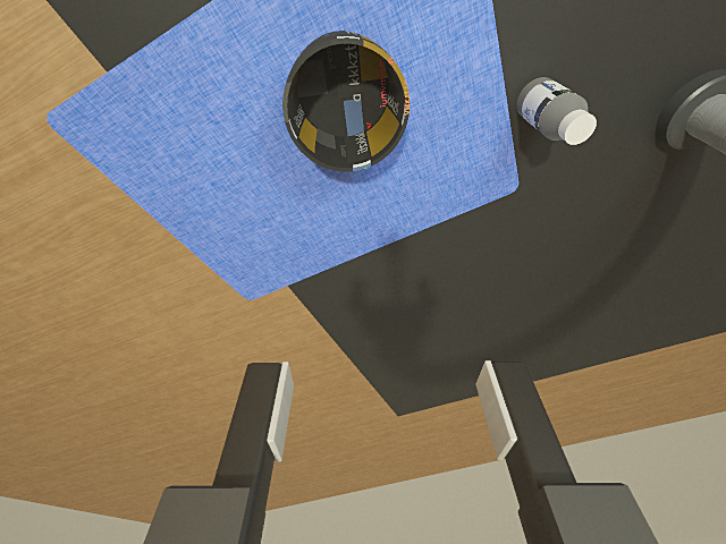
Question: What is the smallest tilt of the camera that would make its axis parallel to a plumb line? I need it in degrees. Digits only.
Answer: 44

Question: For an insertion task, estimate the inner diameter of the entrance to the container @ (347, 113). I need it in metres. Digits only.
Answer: 0.11

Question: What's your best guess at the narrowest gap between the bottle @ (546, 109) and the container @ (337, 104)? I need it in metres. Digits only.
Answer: 0.15

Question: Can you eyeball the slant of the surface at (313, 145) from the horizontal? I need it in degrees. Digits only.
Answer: 86

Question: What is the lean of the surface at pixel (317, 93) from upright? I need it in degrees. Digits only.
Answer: 90

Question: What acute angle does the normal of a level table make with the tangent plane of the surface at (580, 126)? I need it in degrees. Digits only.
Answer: 90

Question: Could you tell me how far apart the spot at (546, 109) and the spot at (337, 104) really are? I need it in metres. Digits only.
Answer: 0.22

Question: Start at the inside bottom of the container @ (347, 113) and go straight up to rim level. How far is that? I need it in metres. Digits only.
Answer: 0.07

